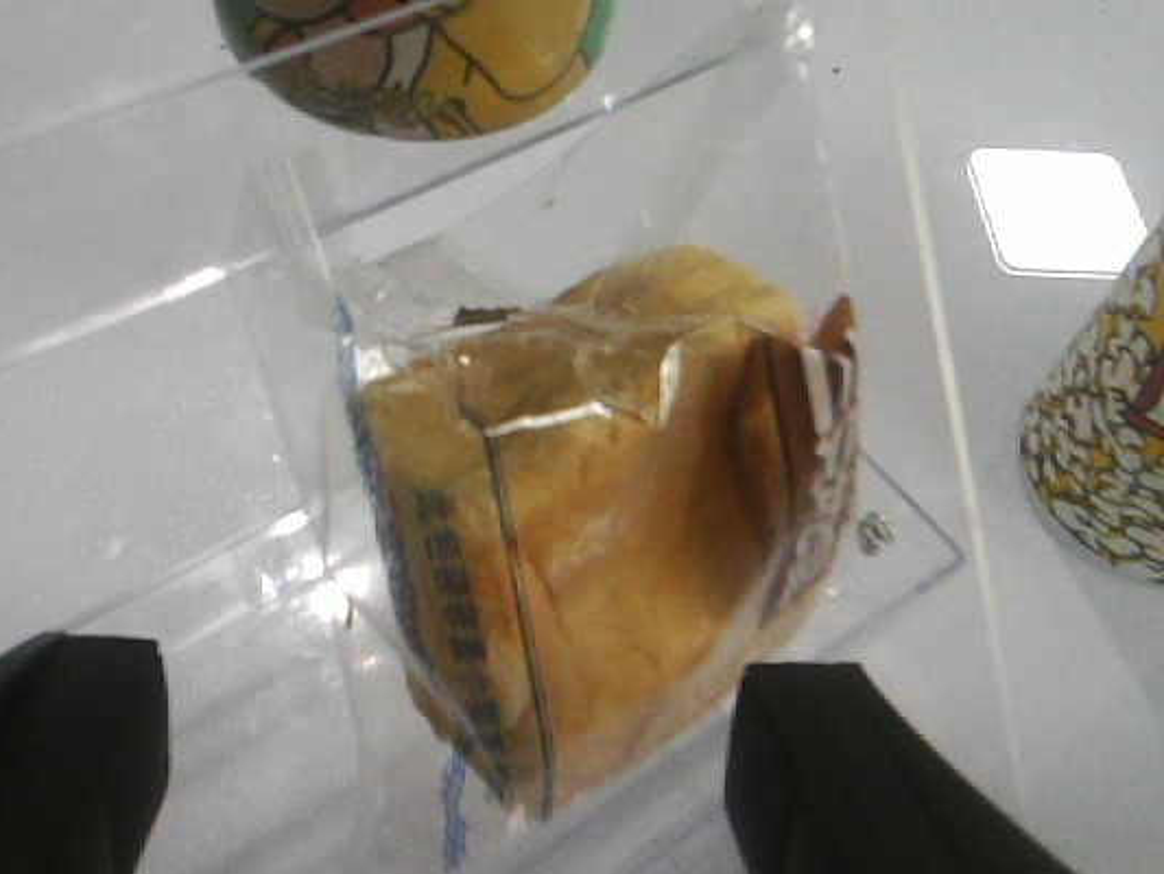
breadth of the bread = 0.076 m.
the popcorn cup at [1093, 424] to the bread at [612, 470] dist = 0.250 m.
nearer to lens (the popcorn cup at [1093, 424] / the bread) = The bread.
